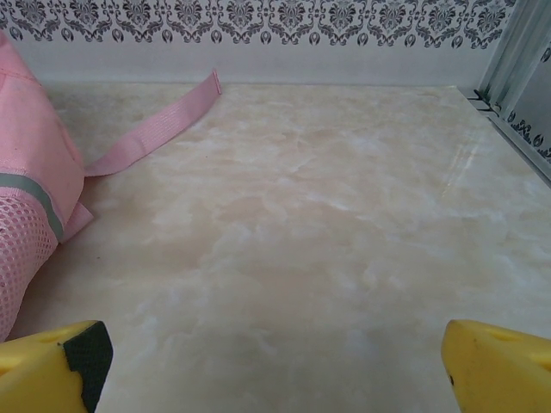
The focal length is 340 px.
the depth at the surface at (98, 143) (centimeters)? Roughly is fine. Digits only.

31

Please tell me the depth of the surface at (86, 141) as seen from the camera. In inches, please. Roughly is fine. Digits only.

12

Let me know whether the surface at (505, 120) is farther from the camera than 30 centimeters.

Yep.

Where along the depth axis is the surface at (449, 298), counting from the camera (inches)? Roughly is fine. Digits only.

8

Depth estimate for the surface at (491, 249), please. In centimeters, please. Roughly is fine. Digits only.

23

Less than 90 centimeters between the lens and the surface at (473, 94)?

Yep.

